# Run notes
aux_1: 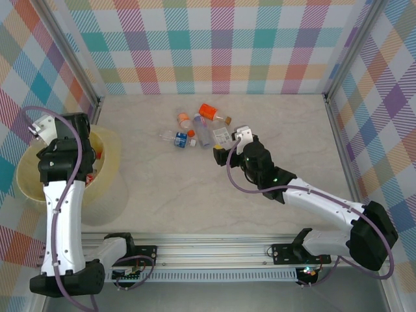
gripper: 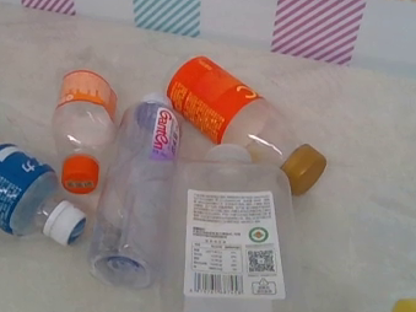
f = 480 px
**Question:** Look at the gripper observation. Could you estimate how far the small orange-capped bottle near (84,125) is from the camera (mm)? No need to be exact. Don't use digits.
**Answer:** Four hundred twelve millimetres

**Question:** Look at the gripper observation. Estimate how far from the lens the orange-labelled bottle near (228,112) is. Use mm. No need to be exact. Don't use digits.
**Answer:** Four hundred three millimetres

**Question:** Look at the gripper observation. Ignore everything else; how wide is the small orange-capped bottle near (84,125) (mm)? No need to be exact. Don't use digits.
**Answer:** Fifty-two millimetres

